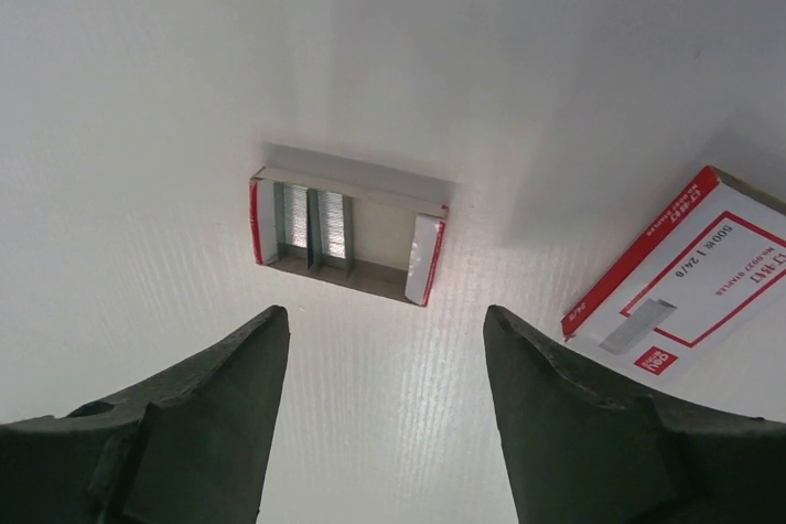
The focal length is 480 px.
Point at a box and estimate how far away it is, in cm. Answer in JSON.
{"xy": [729, 247], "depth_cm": 12.8}
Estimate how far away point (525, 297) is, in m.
0.17
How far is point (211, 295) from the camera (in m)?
0.21
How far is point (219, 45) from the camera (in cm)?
14.8
